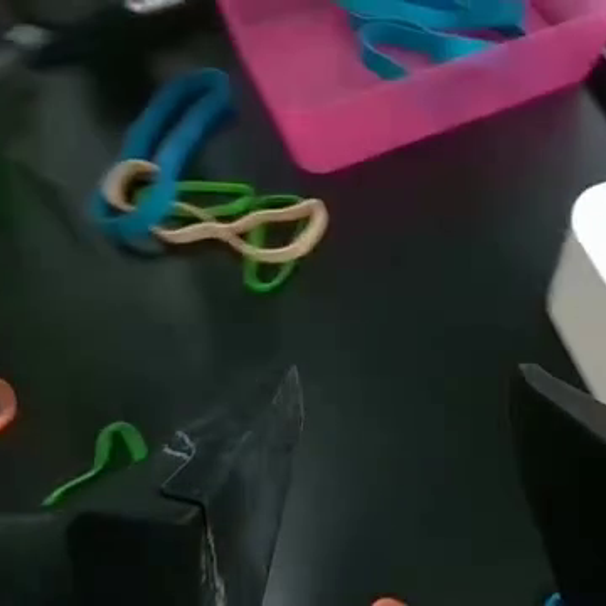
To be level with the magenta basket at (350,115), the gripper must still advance 25.4 cm.
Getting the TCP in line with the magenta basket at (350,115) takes 1.7 cm left and 4.3 cm up.
